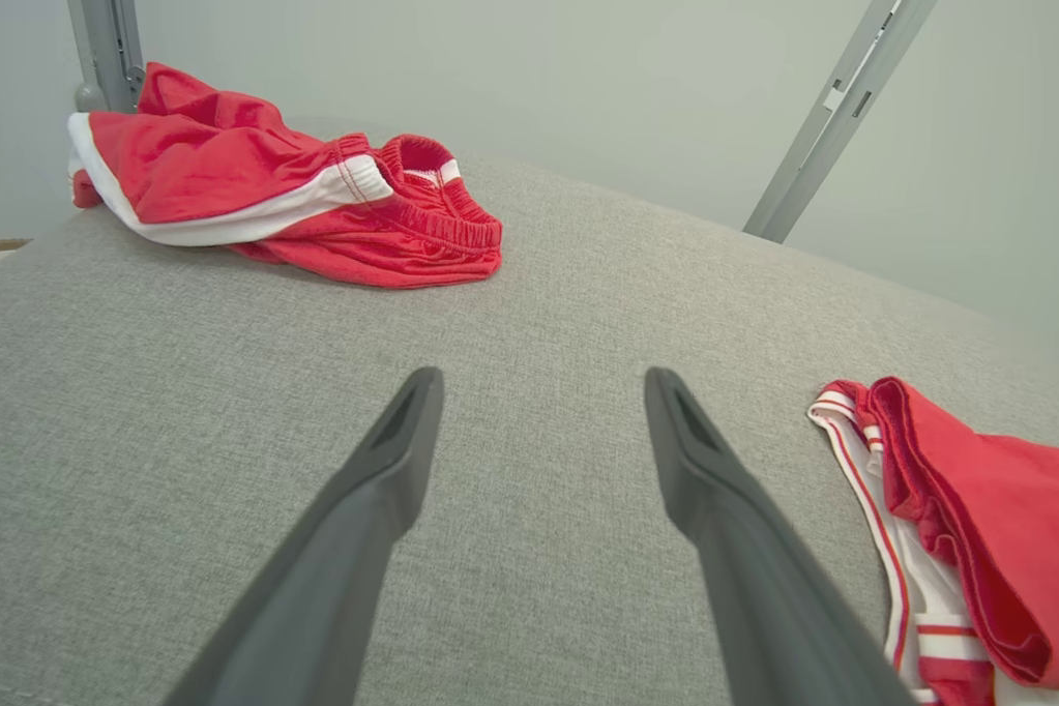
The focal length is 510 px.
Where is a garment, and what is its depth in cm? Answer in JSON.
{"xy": [345, 208], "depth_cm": 26.7}
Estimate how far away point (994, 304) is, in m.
0.834
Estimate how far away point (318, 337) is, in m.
0.241
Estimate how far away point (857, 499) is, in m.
0.252
